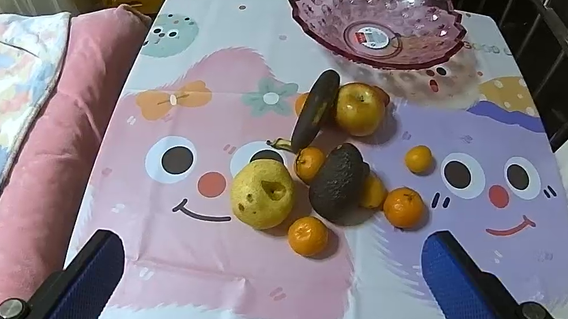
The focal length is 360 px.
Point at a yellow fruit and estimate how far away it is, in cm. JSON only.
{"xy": [262, 188], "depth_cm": 35.0}
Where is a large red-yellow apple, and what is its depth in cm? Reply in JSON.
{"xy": [358, 110], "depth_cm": 40.2}
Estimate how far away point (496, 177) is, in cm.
40.2
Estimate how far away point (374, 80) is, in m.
0.502
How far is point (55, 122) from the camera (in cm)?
64.0
